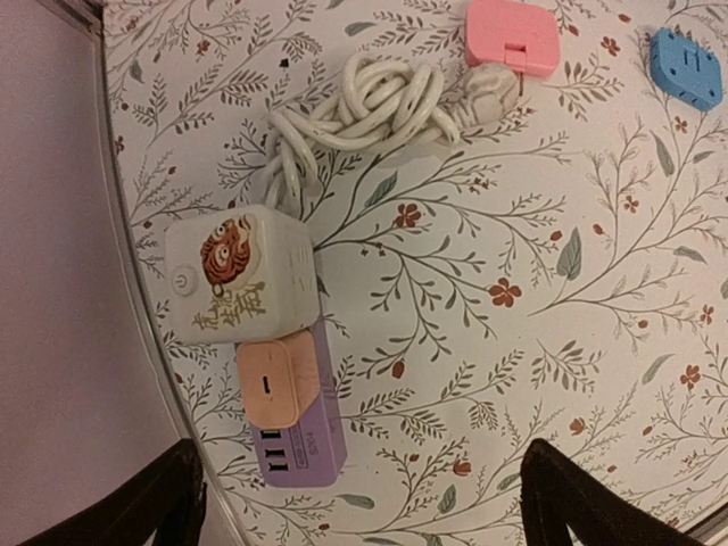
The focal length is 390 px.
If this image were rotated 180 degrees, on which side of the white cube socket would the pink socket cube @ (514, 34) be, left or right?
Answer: left
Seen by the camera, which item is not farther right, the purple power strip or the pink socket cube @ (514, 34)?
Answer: the purple power strip
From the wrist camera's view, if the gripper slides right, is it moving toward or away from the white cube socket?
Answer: away from
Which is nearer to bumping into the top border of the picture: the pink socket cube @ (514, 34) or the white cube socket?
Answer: the pink socket cube
